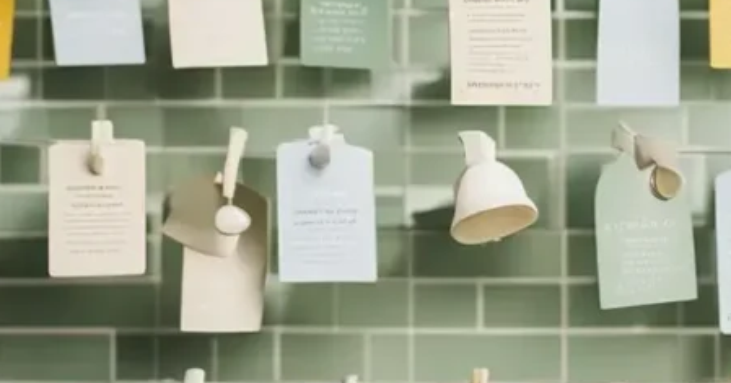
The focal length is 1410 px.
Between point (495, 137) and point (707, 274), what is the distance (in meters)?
0.31

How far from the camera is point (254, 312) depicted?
5.56 ft

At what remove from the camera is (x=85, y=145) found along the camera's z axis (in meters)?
1.71

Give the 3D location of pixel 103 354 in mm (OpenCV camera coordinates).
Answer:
(-313, 196, 1776)

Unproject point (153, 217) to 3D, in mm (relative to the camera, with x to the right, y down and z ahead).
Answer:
(-253, 30, 1757)

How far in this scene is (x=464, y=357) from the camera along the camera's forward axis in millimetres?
1716

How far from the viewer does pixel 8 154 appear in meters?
1.78

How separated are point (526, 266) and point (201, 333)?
401mm

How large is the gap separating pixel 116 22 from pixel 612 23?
23.2 inches

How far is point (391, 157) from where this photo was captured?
5.63ft

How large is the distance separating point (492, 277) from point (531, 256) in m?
0.05

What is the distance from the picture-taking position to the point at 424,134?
171cm

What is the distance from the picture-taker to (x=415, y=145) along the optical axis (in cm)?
171

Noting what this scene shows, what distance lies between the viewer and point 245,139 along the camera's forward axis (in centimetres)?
167

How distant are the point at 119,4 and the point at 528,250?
57 cm

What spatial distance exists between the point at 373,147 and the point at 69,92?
0.38 meters

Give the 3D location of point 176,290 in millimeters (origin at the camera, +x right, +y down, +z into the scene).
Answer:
(-226, 119, 1761)

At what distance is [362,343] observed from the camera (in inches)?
68.2
